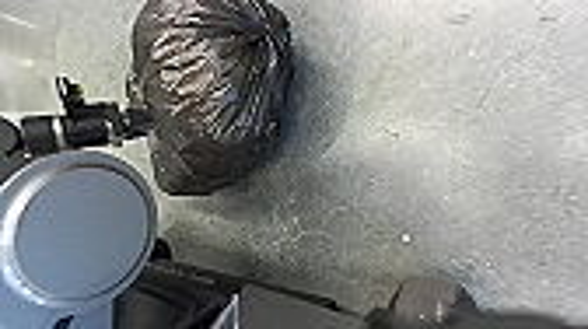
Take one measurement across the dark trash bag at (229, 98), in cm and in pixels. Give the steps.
Physical span ~ 20.2 cm
Edge pixels: (138, 98), (285, 98)
Span in pixels = 285 - 138 = 147 px
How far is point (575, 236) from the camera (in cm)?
31.0
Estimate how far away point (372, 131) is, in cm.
42.5
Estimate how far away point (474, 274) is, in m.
0.36
